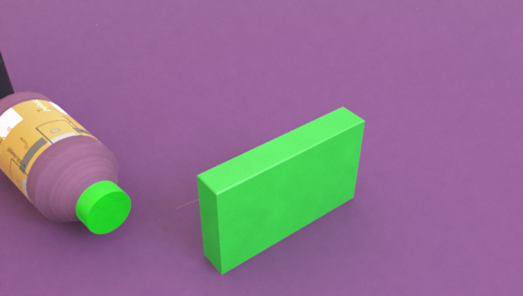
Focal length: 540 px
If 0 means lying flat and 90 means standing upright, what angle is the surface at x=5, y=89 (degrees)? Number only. 90
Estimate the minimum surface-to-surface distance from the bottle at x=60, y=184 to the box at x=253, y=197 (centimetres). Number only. 5
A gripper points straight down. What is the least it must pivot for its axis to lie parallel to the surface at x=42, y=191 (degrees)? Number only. 20
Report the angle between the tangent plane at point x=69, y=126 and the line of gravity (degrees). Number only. 63
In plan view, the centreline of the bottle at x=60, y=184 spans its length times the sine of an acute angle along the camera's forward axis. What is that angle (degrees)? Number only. 46
